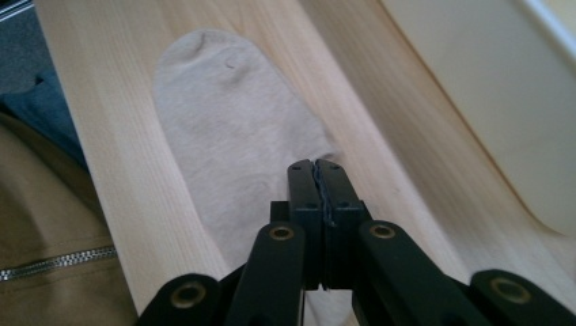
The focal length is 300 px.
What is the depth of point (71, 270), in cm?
18.6
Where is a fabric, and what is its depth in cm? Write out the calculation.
Pixel: (242, 128)
Opposite edges: (181, 169), (298, 98)
Size in pixels = √((298 - 181)² + (169 - 98)²) = 137 px
Real size ≈ 8.4 cm
Distance from the camera = focal length × real size / size in pixels = 300 × 8.4 / 137 = 18.4 cm
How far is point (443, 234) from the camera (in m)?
0.16
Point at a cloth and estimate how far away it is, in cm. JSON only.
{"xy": [38, 106], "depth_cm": 27.4}
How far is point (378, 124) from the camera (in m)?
0.17
